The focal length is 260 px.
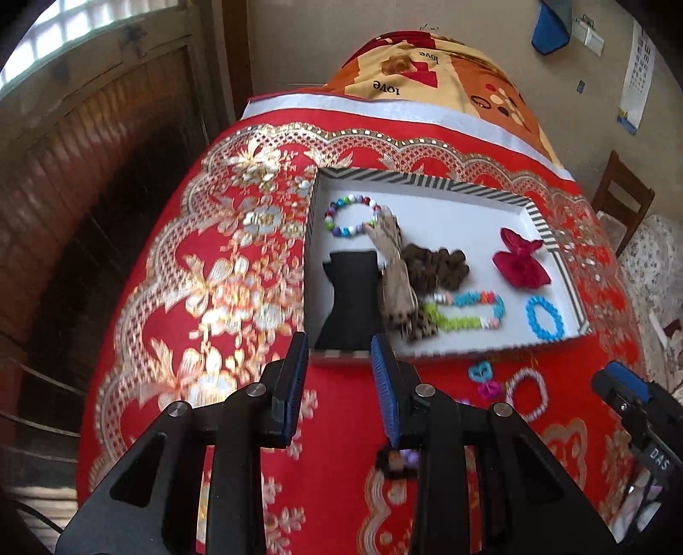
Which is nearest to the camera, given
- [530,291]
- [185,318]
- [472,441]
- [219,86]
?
[472,441]

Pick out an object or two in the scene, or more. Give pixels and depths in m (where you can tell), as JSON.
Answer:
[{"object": "pink-white bracelet", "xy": [527, 392]}, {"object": "patterned blanket", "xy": [427, 63], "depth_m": 0.440}, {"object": "multicolour bead bracelet", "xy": [351, 216]}, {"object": "red bow", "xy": [519, 263], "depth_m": 0.260}, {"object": "brown scrunchie", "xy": [436, 267], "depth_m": 0.251}, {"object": "blue bracelet", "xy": [544, 318]}]

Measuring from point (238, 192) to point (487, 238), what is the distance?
33.9 cm

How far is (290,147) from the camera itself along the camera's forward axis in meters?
0.360

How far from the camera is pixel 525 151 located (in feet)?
1.225

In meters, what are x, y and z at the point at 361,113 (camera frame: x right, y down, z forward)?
(0.039, -0.278, 0.378)

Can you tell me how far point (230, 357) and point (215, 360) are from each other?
0.048ft

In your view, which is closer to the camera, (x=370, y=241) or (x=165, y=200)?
(x=370, y=241)

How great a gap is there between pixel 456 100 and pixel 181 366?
1.929 feet

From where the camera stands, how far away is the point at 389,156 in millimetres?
354

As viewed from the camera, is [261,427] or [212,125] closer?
[261,427]

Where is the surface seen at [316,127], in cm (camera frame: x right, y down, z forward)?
(-3.3, -23.9, 36.6)

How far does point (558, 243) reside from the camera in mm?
325

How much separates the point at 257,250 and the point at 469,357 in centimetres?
23.6

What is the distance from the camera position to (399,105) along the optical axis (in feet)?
1.248

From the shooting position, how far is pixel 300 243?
0.283 meters

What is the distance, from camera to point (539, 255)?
0.982 ft

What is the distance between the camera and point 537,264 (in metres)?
0.254
